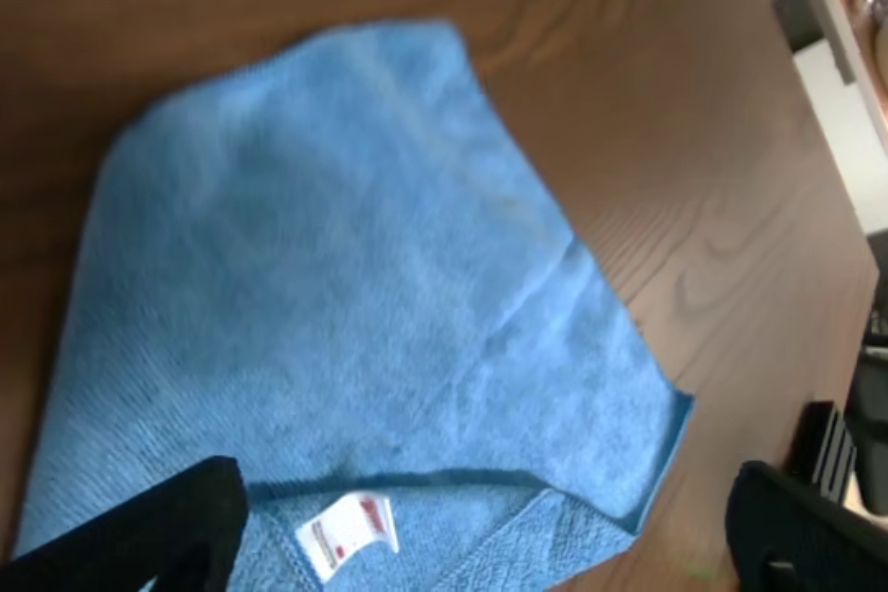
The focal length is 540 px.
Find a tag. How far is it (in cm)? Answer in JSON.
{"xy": [351, 525], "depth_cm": 18.9}
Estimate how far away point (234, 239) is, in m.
0.192
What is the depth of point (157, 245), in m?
0.170
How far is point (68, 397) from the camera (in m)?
0.146
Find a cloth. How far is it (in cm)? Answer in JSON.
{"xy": [347, 323], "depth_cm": 21.6}
